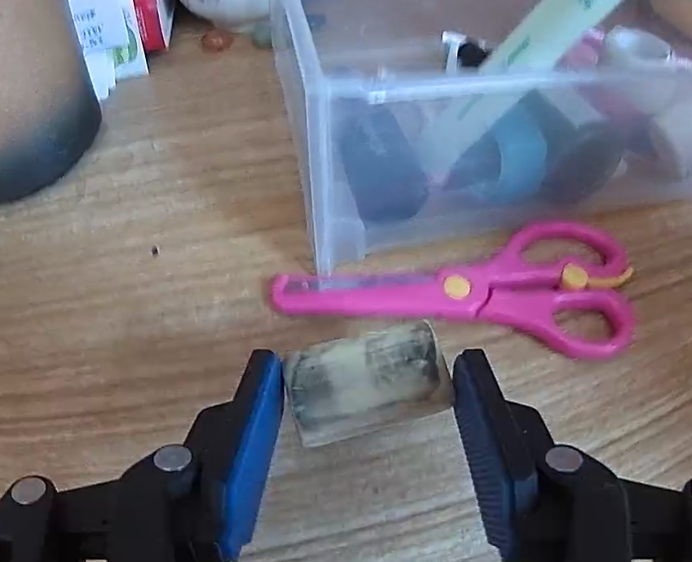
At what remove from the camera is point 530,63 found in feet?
0.41

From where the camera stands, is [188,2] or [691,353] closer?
[691,353]

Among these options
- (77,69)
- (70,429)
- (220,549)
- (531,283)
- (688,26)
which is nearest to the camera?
(220,549)

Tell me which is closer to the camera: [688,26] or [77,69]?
[77,69]

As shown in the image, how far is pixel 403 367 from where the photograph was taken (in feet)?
0.40

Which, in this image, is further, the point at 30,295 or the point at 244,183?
the point at 244,183

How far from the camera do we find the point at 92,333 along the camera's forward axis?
16.2cm

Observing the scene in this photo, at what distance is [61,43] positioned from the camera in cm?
17.2

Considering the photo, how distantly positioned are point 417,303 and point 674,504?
0.349ft

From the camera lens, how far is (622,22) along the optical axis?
0.28 metres

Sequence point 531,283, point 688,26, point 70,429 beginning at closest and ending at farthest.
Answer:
point 70,429, point 531,283, point 688,26

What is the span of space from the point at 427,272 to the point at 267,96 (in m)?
0.14

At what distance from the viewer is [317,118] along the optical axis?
0.395 ft

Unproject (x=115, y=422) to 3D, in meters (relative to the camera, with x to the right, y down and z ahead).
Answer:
(-0.074, 0.046, 0.144)

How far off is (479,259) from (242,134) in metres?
0.12

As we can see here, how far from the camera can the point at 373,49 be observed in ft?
0.88

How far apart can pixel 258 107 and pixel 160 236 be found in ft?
0.30

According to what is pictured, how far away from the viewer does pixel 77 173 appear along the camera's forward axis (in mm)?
211

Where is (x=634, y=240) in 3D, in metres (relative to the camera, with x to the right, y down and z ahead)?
(0.122, -0.015, 0.187)

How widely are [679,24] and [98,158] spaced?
0.35 metres

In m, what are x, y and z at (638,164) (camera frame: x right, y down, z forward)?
(0.116, -0.045, 0.170)

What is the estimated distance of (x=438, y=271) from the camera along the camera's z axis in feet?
0.56

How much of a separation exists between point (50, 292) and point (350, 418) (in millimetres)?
132
